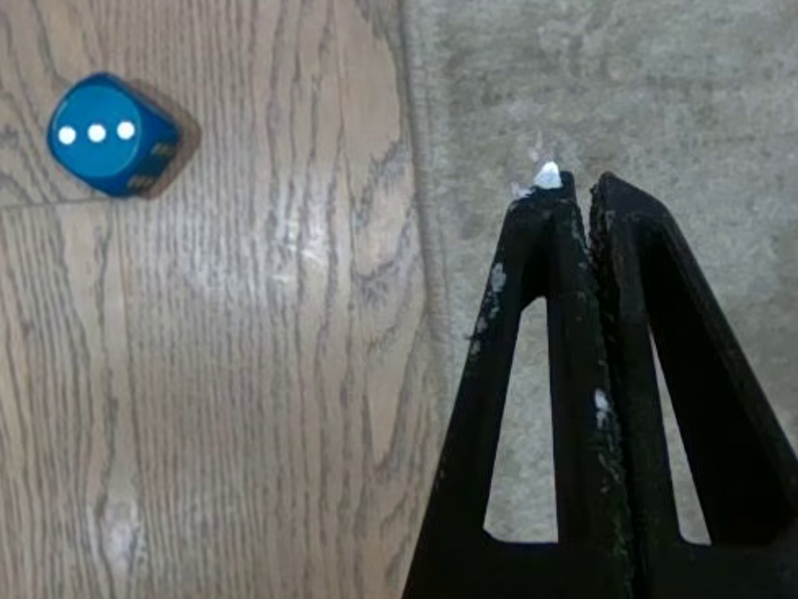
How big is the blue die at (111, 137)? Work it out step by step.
Actual size ~ 5.8 cm
Opposite edges: (61, 100), (159, 173)
Apparent size = sqrt((159 - 61)**2 + (173 - 100)**2) = 122 px
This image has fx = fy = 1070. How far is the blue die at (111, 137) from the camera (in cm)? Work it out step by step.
Depth = focal length * actual size / apparent size = 1070 * 5.8 / 122 = 50.9 cm
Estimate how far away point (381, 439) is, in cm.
56.9
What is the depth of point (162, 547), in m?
0.57
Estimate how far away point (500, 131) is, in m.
0.56
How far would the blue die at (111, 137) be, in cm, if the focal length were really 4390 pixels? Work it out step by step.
Depth = focal length * actual size / apparent size = 4390 * 5.8 / 122 = 208.7 cm
